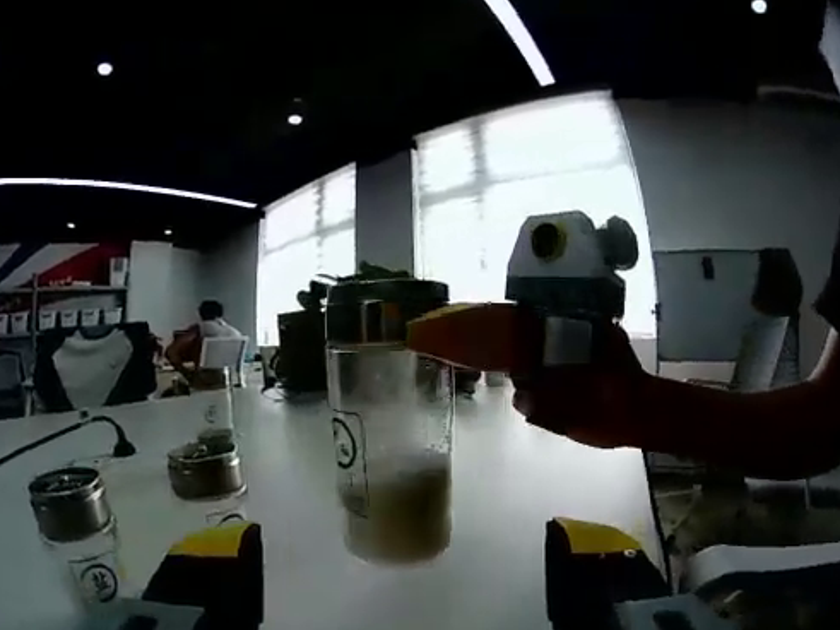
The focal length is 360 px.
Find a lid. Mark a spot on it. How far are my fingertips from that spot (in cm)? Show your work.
Where the fingertips would meet: at (399, 507), depth ≈ 12.4 cm
Lid: at (366, 310), depth ≈ 12.6 cm
Ahead = object depth − fingertip depth = 12.6 − 12.4 = 0.2 cm
Right of the fingertips ≈ -1.2 cm
Down from the fingertips ≈ -7.1 cm
Straight-line distance = √(ahead² + right² + down²) = √(0.2² + (-1.2)² + (-7.1)²) = 7.2 cm
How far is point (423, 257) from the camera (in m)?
2.729
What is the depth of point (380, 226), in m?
2.891
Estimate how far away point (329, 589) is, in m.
0.180
